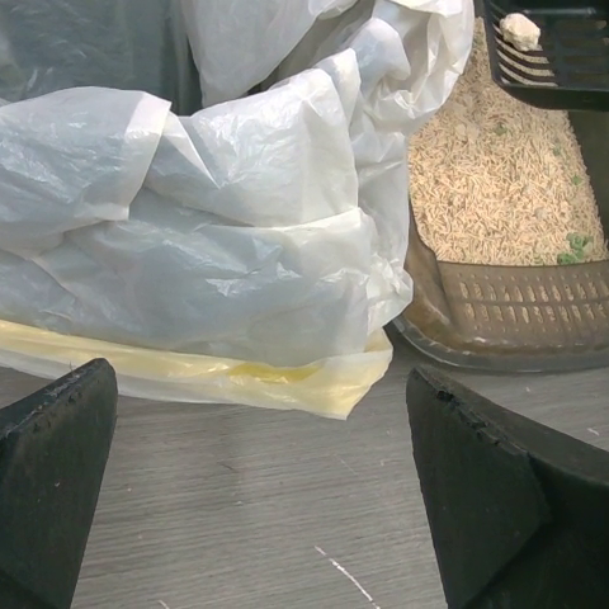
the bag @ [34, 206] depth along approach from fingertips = 1.0 inches
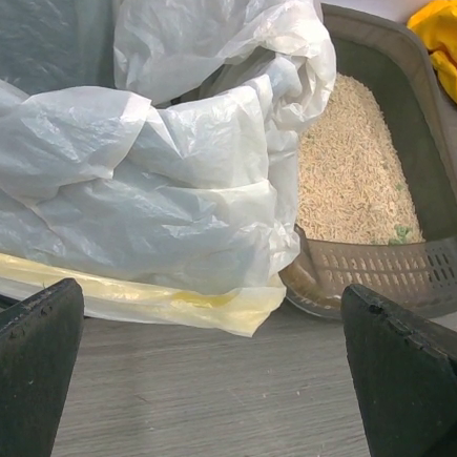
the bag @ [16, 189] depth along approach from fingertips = 1.8 inches
